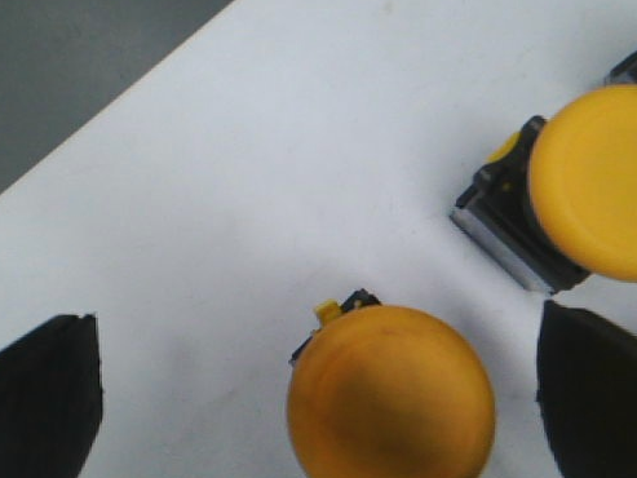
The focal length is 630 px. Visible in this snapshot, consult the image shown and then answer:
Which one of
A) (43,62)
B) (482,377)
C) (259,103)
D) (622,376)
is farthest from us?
(43,62)

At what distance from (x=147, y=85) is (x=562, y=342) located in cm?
15.1

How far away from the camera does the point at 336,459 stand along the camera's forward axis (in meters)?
0.116

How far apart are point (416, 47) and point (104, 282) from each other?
0.122 meters

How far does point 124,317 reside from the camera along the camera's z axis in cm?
19.3

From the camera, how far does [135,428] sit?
190mm

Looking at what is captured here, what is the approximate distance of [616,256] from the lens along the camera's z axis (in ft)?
0.390

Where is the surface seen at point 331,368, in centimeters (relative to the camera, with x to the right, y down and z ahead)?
(0.2, 2.4, 11.8)

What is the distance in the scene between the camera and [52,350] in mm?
85

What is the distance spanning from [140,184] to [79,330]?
109mm

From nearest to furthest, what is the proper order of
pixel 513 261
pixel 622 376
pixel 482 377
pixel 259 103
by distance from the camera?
pixel 622 376
pixel 482 377
pixel 513 261
pixel 259 103

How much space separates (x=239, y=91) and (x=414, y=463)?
127mm

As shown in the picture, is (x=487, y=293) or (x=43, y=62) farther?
(x=43, y=62)

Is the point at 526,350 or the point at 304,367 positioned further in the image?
the point at 526,350

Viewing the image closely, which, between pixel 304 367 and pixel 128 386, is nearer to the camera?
pixel 304 367

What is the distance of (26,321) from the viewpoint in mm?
193

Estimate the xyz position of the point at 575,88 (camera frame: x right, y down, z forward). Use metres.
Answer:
(0.080, -0.047, 0.197)

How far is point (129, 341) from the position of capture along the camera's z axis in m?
0.192

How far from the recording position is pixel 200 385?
0.190 m

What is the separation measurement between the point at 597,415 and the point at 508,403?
0.349ft

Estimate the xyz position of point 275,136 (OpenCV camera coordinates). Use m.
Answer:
(-0.013, -0.032, 0.197)

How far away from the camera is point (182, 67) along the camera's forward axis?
200 millimetres

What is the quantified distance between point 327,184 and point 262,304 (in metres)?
0.042
